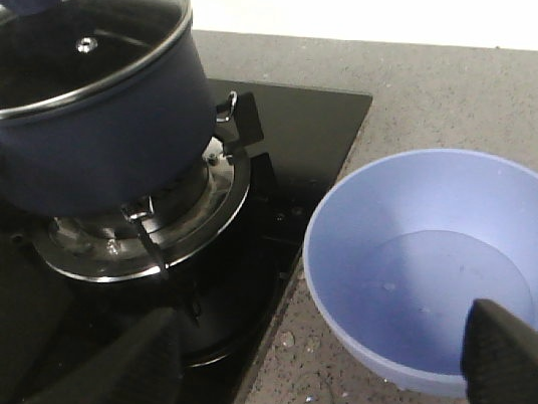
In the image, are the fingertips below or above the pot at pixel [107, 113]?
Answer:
below
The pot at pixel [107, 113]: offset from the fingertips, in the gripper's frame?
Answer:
4.4 inches to the left; 1.0 inches up; 6.4 inches forward
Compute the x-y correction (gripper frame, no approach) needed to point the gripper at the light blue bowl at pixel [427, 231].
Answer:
2.9 inches to the right; 2.5 inches down
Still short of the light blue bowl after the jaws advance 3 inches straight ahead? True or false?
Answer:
true
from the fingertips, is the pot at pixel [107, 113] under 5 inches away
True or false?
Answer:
false
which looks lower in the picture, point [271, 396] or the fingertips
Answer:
point [271, 396]
